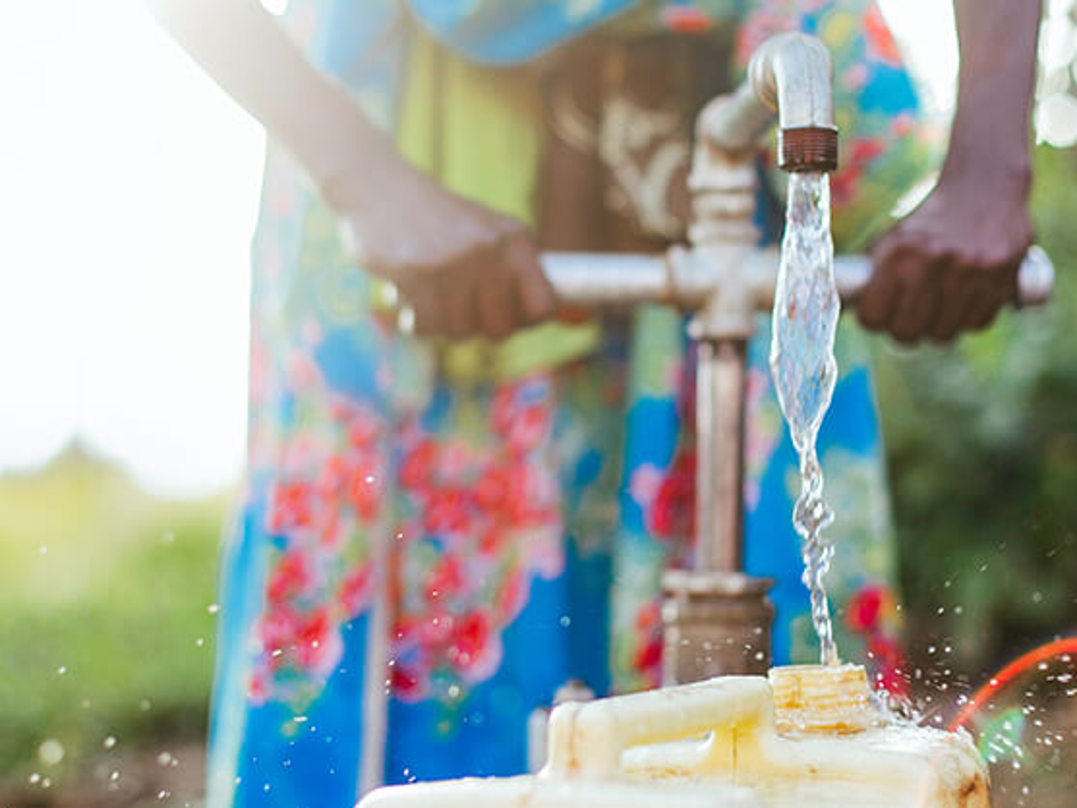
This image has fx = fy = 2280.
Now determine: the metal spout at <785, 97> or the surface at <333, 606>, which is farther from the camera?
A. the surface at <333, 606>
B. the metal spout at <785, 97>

A

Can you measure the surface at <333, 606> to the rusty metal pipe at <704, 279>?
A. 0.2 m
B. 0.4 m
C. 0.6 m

B

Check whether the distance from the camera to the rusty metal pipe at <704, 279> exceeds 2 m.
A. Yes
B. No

B

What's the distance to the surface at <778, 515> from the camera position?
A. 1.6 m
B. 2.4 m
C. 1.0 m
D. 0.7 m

A

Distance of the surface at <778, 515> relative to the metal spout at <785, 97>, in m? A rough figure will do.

0.5 m.

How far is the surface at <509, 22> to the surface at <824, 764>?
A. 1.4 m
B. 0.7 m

B

